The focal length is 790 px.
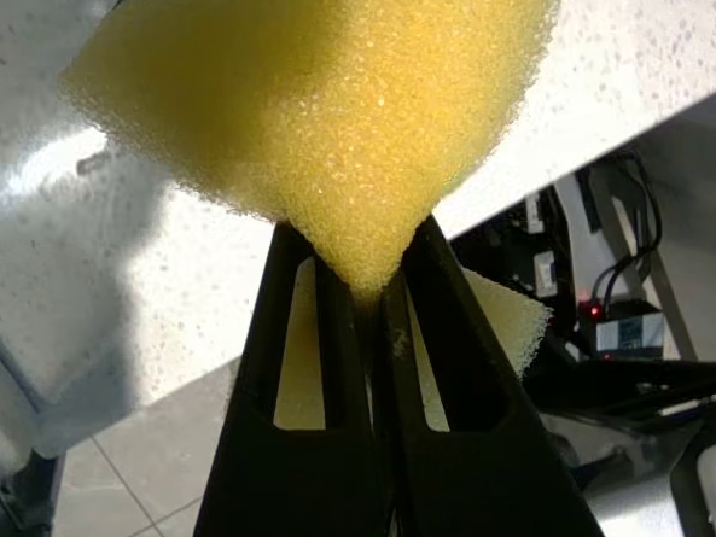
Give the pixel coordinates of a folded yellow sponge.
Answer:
(337, 53)

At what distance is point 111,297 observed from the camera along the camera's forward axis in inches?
14.09

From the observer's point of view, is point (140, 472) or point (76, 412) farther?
point (140, 472)

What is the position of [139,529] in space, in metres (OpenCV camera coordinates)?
(-0.356, 0.423, 1.276)

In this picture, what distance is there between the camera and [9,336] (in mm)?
351

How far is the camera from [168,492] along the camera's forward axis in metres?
1.275

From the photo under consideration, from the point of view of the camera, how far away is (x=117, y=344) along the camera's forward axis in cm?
36.6

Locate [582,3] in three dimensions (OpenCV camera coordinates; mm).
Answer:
(104, -124, 369)

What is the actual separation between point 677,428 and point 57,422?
33.9 cm

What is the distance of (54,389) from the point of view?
0.365m

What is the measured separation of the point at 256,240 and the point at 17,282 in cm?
11.0

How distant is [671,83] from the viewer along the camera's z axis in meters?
0.393

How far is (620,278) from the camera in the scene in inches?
48.37

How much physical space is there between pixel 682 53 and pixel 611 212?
843 mm

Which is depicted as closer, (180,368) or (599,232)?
(180,368)

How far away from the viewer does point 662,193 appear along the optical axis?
1.175 metres

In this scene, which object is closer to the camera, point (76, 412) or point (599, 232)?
point (76, 412)

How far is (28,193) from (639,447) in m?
0.361
